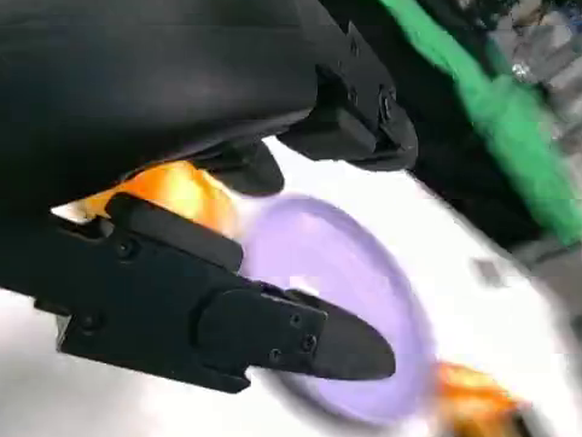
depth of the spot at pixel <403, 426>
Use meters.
Approx. 0.362 meters
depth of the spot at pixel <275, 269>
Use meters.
Approx. 0.352 meters
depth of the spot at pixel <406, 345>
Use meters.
Approx. 0.399 meters
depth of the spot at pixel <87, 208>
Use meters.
Approx. 0.280 meters
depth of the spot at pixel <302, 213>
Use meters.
Approx. 0.404 meters
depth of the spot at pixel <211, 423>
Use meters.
Approx. 0.259 meters
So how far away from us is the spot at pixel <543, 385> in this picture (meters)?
Approx. 0.599 meters
